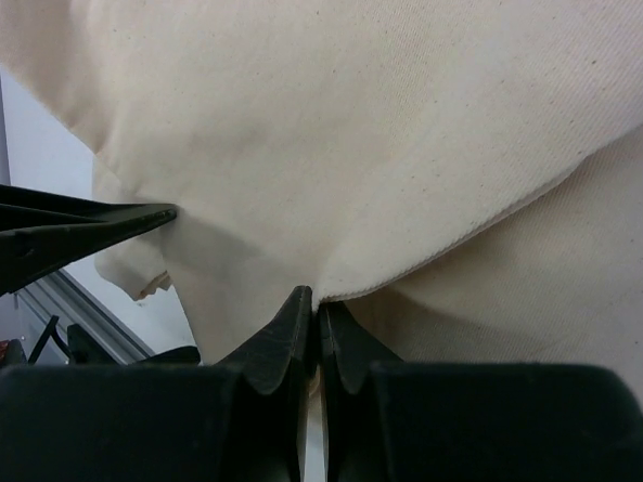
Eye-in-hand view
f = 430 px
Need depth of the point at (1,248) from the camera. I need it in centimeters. Approximately 13.9 centimeters
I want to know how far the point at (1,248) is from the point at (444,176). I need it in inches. Approximately 5.6 inches
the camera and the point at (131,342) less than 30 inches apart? Yes
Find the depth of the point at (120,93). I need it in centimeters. Approximately 20.0 centimeters
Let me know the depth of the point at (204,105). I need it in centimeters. Approximately 16.5 centimeters
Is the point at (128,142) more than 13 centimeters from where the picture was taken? Yes
